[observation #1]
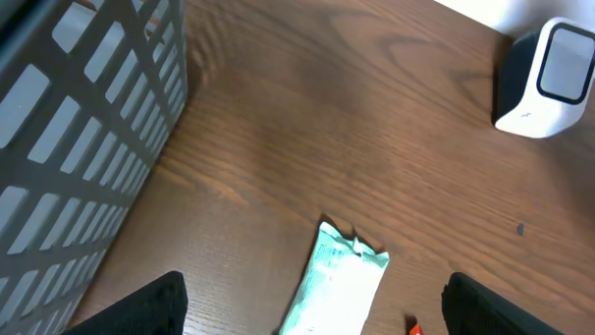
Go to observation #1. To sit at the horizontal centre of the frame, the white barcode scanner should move left.
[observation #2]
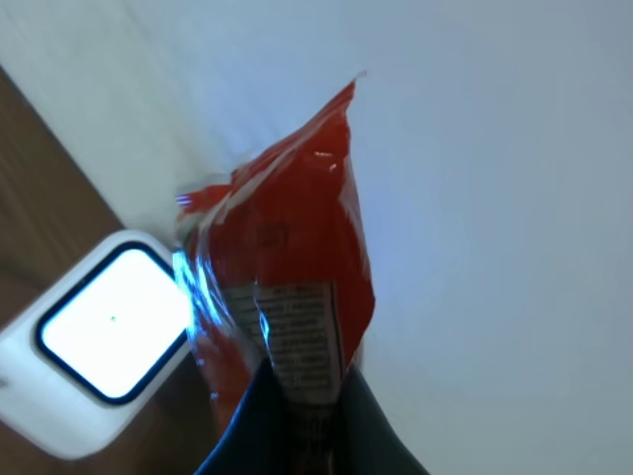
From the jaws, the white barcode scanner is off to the left as seen in the photo.
